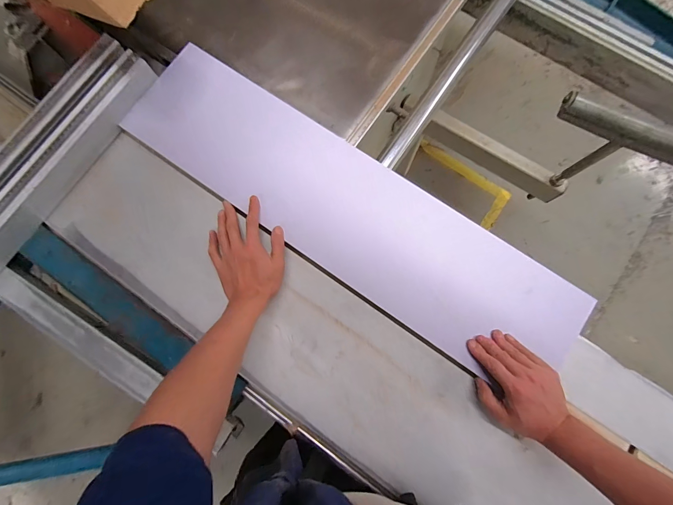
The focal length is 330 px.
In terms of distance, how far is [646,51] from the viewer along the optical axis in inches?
28.19

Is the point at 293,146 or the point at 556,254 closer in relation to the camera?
the point at 293,146

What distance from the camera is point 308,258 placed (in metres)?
0.540

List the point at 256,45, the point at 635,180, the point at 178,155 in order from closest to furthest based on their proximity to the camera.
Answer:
the point at 178,155 → the point at 256,45 → the point at 635,180

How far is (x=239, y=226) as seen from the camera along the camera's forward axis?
21.91 inches

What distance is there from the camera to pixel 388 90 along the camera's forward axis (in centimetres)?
60.4

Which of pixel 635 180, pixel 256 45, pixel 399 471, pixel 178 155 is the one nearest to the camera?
pixel 399 471

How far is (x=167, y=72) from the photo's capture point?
58.9 centimetres

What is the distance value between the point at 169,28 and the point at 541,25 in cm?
82.5

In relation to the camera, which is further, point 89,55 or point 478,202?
point 478,202

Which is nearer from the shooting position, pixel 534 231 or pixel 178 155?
pixel 178 155

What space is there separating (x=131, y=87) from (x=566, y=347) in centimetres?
85.1

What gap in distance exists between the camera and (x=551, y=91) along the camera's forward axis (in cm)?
149.0

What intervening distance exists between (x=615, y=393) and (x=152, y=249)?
0.788 meters

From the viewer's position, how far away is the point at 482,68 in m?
1.399

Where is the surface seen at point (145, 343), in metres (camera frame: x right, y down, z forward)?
(-0.317, 0.150, 0.540)

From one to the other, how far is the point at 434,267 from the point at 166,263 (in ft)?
1.523

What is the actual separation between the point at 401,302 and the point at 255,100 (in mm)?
432

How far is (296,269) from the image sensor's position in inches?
21.69

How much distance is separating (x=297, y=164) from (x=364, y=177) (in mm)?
120

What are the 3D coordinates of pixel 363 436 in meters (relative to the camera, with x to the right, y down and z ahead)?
(0.042, 0.287, 0.506)

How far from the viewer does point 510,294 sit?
52.8 centimetres

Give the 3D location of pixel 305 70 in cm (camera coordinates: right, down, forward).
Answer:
(-6.0, -34.9, 62.4)
